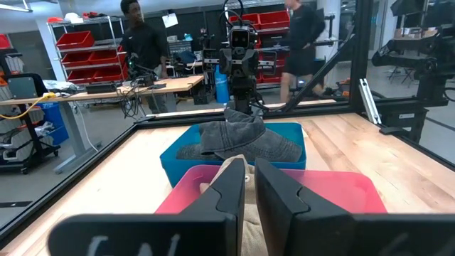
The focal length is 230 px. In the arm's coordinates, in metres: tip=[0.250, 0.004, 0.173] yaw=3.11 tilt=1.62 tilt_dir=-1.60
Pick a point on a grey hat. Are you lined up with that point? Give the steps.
Grey hat: pixel (232, 138)
Spot straight below the gripper: below the image
Offset right in the image ≈ -0.012 m
Offset up in the image ≈ 0.271 m
Image right, in the arm's axes = (cos(yaw), sin(yaw)) = (cos(3.11), sin(3.11)) = (-1.000, 0.032)
Image up, in the arm's axes = (-sin(yaw), cos(yaw)) = (-0.032, -1.000)
Move = offset right · image right + offset up · image up = -0.012 · (-1.000, 0.032) + 0.271 · (-0.032, -1.000) = (0.003, -0.271) m
Goal = tip + move = (0.250, 0.004) + (0.003, -0.271) = (0.253, -0.267) m
Distance to move = √(0.003² + (-0.271)²) = 0.271 m
Lined up (within 0.02 m)? 0.271 ≥ 0.02, so no
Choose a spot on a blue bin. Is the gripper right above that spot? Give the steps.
Blue bin: pixel (175, 167)
Spot straight below the gripper: below the image
Offset right in the image ≈ -0.118 m
Offset up in the image ≈ 0.273 m
Image right, in the arm's axes = (cos(yaw), sin(yaw)) = (cos(3.11), sin(3.11)) = (-1.000, 0.032)
Image up, in the arm's axes = (-sin(yaw), cos(yaw)) = (-0.032, -1.000)
Move = offset right · image right + offset up · image up = -0.118 · (-1.000, 0.032) + 0.273 · (-0.032, -1.000) = (0.109, -0.277) m
Goal = tip + move = (0.250, 0.004) + (0.109, -0.277) = (0.359, -0.273) m
Distance to move = √(0.109² + (-0.277)²) = 0.298 m
Lined up (within 0.02 m)? 0.298 ≥ 0.02, so no
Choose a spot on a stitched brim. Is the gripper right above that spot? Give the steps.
Stitched brim: pixel (188, 153)
Spot straight below the gripper: below the image
Offset right in the image ≈ -0.100 m
Offset up in the image ≈ 0.311 m
Image right, in the arm's axes = (cos(yaw), sin(yaw)) = (cos(3.11), sin(3.11)) = (-1.000, 0.032)
Image up, in the arm's axes = (-sin(yaw), cos(yaw)) = (-0.032, -1.000)
Move = offset right · image right + offset up · image up = -0.100 · (-1.000, 0.032) + 0.311 · (-0.032, -1.000) = (0.090, -0.314) m
Goal = tip + move = (0.250, 0.004) + (0.090, -0.314) = (0.340, -0.310) m
Distance to move = √(0.090² + (-0.314)²) = 0.327 m
Lined up (within 0.02 m)? 0.327 ≥ 0.02, so no
